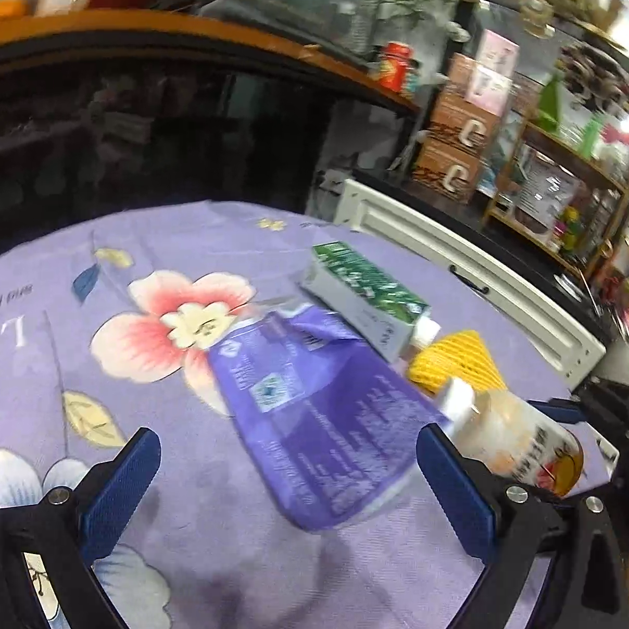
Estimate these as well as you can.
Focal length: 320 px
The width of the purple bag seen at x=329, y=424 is 10 cm.
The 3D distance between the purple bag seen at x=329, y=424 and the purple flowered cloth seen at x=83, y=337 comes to 19 cm.
